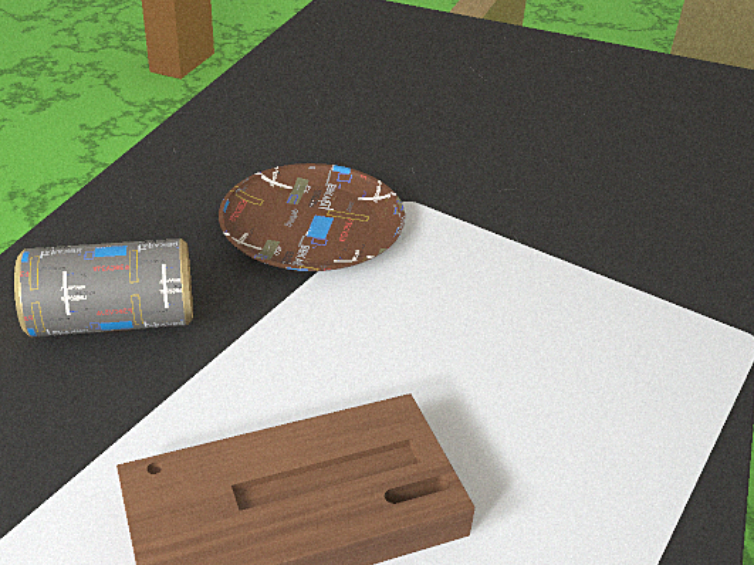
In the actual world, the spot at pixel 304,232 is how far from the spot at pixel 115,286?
7.8 inches
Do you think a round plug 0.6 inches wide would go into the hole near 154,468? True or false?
false
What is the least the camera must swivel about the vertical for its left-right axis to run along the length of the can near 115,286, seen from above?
10 deg
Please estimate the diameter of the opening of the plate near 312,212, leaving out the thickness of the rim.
6.2 inches
